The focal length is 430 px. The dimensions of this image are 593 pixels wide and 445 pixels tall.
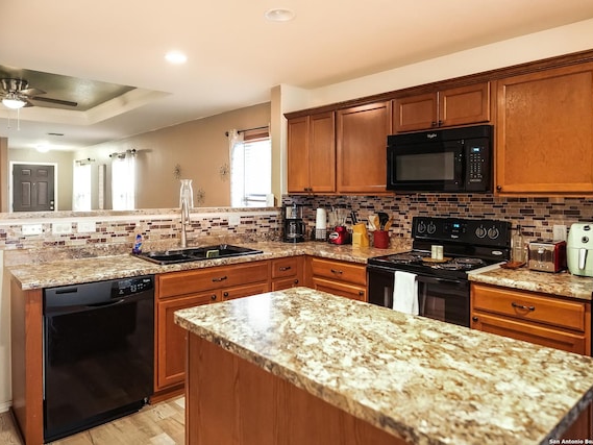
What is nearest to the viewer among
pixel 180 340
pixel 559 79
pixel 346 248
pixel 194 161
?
pixel 559 79

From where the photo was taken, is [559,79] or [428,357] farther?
[559,79]

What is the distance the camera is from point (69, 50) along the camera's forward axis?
308 centimetres

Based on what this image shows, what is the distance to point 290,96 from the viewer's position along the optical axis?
4068 mm

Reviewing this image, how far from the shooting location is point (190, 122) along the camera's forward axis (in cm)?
588

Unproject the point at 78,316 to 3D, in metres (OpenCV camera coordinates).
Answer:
(-1.20, 0.52, 2.41)

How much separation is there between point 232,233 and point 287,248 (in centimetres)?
56

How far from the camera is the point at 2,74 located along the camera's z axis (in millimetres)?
4453

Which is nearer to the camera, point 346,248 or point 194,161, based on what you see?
point 346,248

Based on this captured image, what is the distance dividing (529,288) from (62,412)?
2584mm

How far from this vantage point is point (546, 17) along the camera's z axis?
2.49 m

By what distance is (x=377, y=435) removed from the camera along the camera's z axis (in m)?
0.98

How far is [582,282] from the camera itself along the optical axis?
7.14 ft

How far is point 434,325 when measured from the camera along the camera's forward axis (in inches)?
55.8

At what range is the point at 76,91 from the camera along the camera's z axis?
5.16 metres

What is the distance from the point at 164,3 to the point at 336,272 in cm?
208

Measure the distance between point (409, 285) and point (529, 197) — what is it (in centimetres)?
90

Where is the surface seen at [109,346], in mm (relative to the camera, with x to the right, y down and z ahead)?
(-1086, 722, 2541)

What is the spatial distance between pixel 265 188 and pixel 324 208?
0.93 meters

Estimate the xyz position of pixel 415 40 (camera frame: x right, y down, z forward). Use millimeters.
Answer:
(793, -1217, 2867)

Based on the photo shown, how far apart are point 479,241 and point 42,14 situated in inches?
120

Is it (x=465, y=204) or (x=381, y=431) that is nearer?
(x=381, y=431)

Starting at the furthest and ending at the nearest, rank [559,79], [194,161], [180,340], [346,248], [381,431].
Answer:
[194,161] → [346,248] → [180,340] → [559,79] → [381,431]
